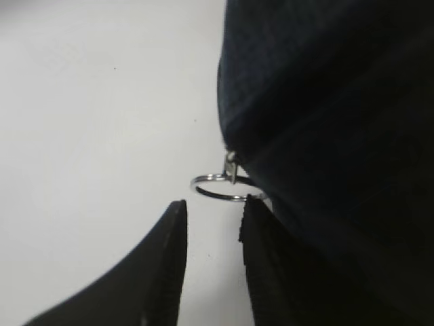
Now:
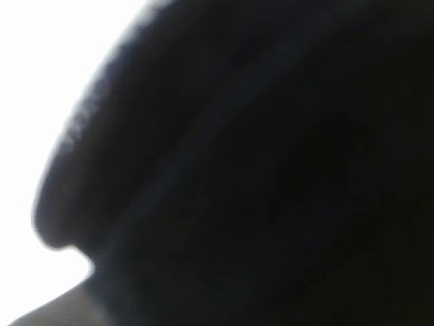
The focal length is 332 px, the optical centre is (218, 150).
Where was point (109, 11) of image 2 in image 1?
[207, 52]
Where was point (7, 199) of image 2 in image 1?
[91, 203]
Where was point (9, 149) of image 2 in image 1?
[100, 158]
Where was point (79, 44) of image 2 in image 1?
[176, 76]
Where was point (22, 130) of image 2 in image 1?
[114, 143]
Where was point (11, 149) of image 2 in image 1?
[101, 159]
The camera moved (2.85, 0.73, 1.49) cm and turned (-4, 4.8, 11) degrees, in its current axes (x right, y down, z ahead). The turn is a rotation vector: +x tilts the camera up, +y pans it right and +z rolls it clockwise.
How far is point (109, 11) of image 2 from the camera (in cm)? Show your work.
Match in image 1: (207, 52)
Lens distortion: small
Without the rotation = (207, 52) rotated by (4, -4.8, -11) degrees = (157, 32)
Disparity in x = 157 - 109 = 48 px
Pixels from centre = 157 - 218 = -61 px
Depth = (focal length × move right - pixels from centre × move ahead) / disparity = (332 × 2.85 - (-61) × 1.49) / 48 = (946.2 - (-90.89)) / 48 = 1037.09 / 48 = 21.6 cm
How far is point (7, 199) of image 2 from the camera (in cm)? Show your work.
Match in image 1: (91, 203)
Lens distortion: small
Without the rotation = (91, 203) rotated by (4, -4.8, -11) degrees = (71, 207)
Disparity in x = 71 - 7 = 64 px
Pixels from centre = 71 - 218 = -147 px
Depth = (focal length × move right - pixels from centre × move ahead) / disparity = (332 × 2.85 - (-147) × 1.49) / 64 = (946.2 - (-219.03)) / 64 = 1165.23 / 64 = 18.2 cm
